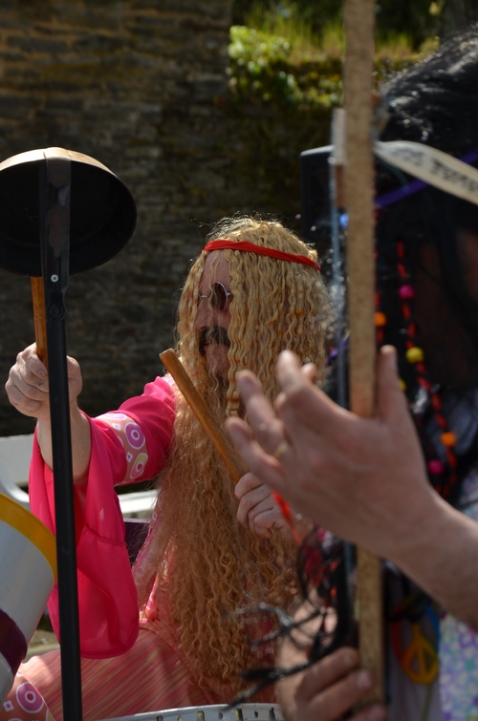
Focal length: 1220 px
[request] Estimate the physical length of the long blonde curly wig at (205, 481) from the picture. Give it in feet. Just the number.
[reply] 2.6
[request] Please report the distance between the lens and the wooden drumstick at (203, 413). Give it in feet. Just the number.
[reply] 6.6
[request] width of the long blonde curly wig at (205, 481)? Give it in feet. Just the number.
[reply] 0.9
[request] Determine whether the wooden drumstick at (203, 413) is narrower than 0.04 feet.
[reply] no
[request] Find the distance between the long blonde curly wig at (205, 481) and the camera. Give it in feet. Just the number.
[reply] 7.0
